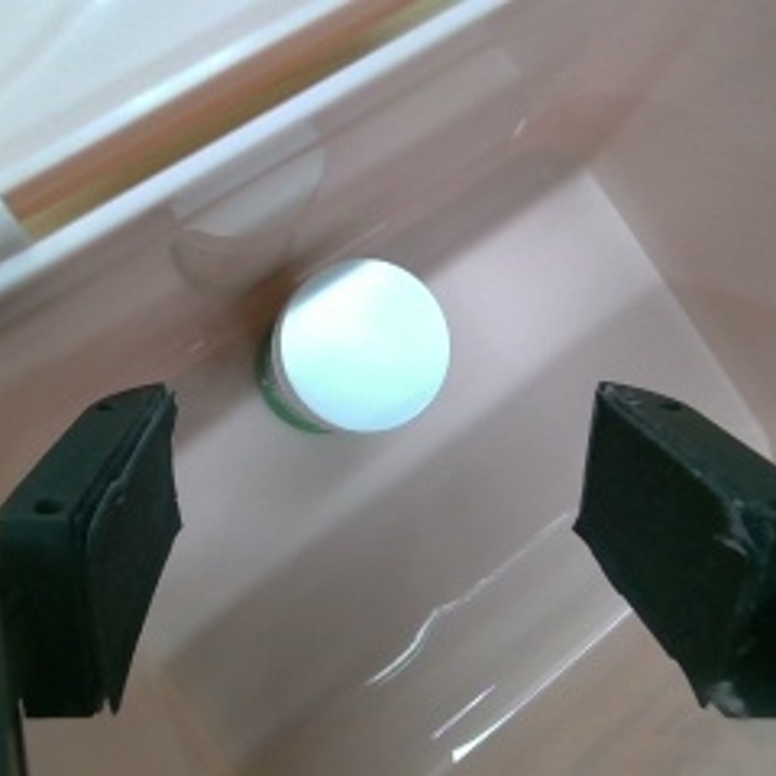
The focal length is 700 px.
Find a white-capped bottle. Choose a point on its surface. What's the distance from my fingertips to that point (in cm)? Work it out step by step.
Where the fingertips would meet: pixel (374, 428), depth ≈ 11.2 cm
White-capped bottle: pixel (360, 347), depth ≈ 15.8 cm
Ahead = object depth - fingertip depth = 15.8 - 11.2 = 4.6 cm
Right of the fingertips ≈ 0.1 cm
Down from the fingertips ≈ -1.6 cm
Distance = √(ahead² + right² + down²) = √(4.6² + 0.1² + (-1.6)²) = 4.9 cm
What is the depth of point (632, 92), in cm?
20.4
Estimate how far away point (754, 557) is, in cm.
6.9
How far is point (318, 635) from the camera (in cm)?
20.6
